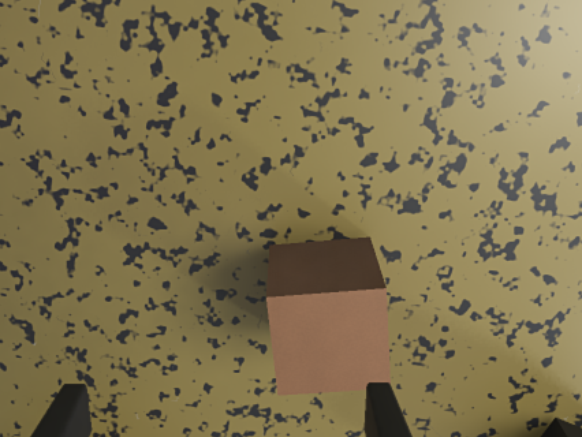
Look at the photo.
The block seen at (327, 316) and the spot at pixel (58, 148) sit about 11cm from each other.
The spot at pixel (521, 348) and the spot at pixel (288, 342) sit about 10cm from each other.
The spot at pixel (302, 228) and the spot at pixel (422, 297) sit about 5cm from each other.
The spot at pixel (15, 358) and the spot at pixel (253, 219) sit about 12cm from each other.
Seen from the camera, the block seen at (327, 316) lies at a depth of 19cm.
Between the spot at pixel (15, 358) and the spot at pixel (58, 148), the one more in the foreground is the spot at pixel (58, 148).
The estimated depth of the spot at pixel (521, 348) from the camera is 24cm.
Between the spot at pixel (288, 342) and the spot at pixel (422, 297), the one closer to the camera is the spot at pixel (288, 342).
